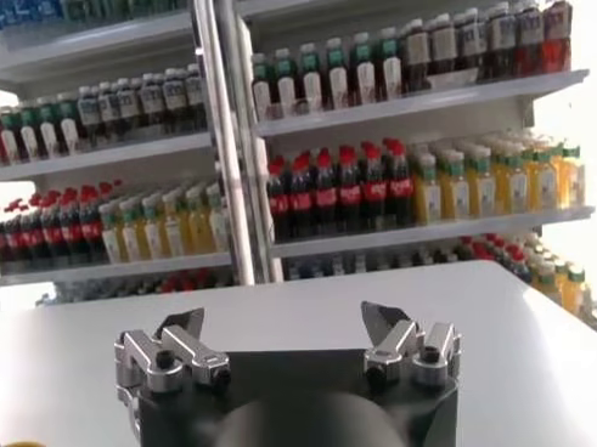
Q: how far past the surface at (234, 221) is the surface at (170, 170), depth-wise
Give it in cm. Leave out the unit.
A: 46.3
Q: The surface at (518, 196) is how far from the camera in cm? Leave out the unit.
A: 111.8
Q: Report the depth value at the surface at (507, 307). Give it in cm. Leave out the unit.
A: 50.5
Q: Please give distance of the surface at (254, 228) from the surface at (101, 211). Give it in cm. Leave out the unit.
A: 50.4
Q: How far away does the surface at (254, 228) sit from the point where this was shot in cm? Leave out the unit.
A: 117.1
